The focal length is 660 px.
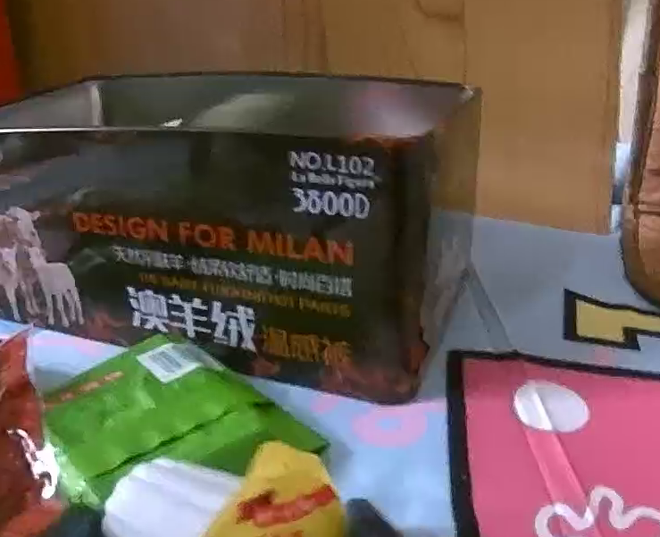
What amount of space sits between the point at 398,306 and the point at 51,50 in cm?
39.1

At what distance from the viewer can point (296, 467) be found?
0.365 feet

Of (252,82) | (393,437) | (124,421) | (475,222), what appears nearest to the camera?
(124,421)

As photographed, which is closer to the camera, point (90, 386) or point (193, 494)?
point (193, 494)

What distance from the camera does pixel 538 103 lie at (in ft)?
1.254

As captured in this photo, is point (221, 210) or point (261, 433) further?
point (221, 210)

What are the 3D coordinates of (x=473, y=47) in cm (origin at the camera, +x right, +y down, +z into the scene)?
(8.9, -13.2, 37.8)

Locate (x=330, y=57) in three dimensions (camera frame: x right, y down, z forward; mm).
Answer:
(4, -134, 408)

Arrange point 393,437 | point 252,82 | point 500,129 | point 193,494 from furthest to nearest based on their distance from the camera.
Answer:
1. point 500,129
2. point 252,82
3. point 393,437
4. point 193,494

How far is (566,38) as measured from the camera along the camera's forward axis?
14.05 inches

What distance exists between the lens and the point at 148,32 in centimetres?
42.9

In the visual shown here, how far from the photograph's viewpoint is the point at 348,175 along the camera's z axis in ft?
0.599

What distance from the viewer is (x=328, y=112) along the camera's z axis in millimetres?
303

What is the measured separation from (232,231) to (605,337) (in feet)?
0.499

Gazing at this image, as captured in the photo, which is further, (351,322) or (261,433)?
(351,322)

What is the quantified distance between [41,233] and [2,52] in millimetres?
291

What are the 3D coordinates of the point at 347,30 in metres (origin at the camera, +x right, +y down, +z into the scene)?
(0.015, -0.148, 0.396)

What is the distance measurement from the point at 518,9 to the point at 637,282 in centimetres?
17.0

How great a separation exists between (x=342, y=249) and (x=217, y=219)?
4.0 cm

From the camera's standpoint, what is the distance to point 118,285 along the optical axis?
226 mm

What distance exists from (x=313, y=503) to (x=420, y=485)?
72 millimetres

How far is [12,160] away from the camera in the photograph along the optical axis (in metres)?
0.220

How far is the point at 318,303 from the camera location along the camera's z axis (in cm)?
20.1
